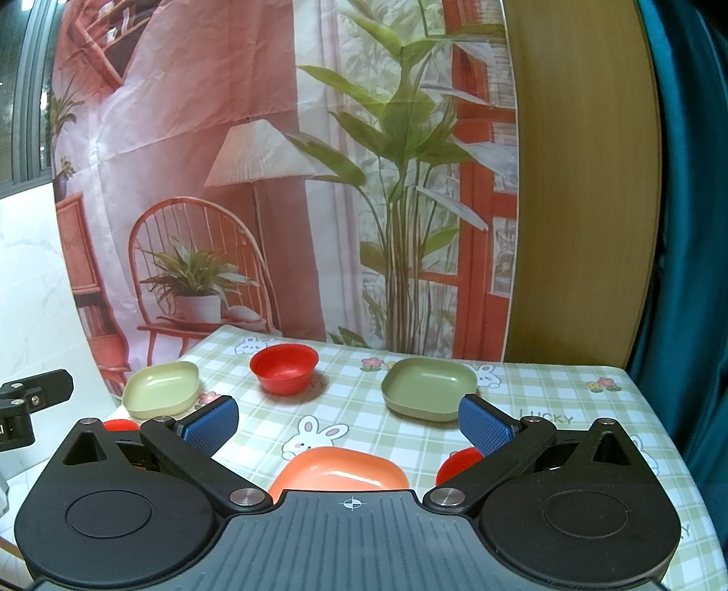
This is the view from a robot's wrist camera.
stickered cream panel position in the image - Stickered cream panel not visible.
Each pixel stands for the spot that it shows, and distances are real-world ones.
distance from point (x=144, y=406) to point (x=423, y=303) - 56.5 cm.
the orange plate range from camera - 38.4 cm.
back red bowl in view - True.
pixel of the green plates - (x=162, y=394)
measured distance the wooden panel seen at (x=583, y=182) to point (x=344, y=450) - 62.4 cm.
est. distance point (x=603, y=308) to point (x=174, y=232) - 96.4 cm.
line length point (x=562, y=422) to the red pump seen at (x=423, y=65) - Not in frame.
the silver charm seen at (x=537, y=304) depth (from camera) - Not found.
